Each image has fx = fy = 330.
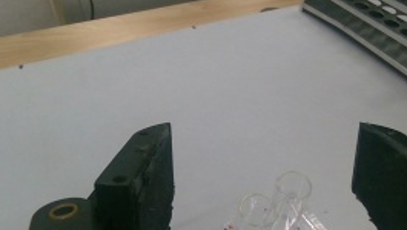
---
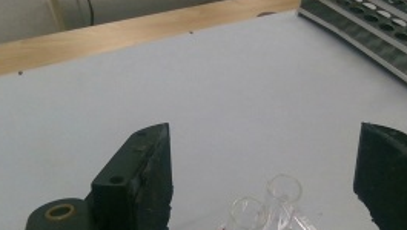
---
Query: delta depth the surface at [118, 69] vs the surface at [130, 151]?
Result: 29.0 cm farther.
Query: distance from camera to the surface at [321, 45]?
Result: Maybe 42.9 cm.
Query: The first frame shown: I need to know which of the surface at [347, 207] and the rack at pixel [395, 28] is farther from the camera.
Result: The rack at pixel [395, 28] is the more distant one.
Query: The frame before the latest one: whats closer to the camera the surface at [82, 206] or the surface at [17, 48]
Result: The surface at [82, 206] is closer.
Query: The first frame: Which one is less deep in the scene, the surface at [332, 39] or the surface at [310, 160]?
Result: That would be the surface at [310, 160].
